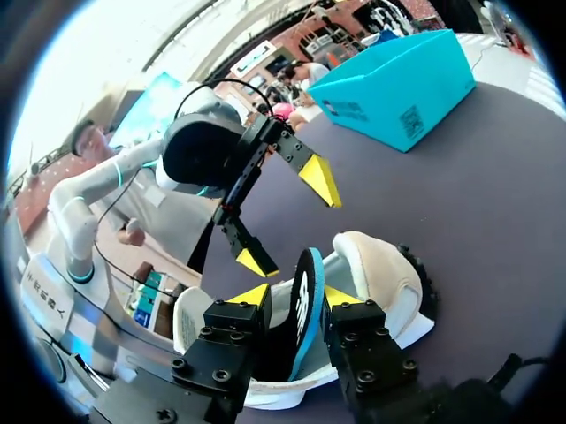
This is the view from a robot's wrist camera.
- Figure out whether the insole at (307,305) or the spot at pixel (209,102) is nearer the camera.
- The insole at (307,305) is in front.
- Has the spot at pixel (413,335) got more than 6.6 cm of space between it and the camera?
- yes
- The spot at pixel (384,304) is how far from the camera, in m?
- Close to 0.081 m.
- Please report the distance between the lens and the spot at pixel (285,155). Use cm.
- Roughly 15.1 cm from the viewpoint.
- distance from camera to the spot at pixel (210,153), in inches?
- Close to 6.3 in.
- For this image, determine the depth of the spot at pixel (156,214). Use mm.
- It's roughly 692 mm from the lens.
